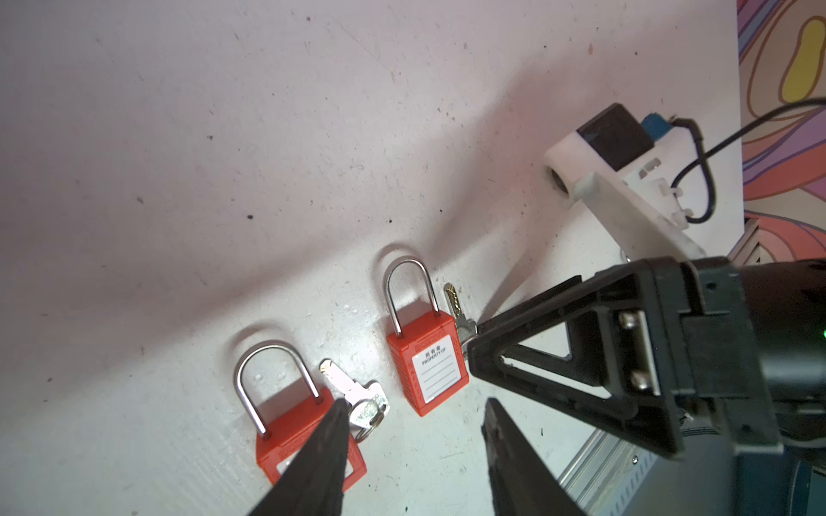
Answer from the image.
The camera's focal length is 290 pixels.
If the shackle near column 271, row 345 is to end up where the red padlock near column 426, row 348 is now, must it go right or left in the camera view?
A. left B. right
B
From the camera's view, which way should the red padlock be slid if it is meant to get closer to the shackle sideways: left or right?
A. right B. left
B
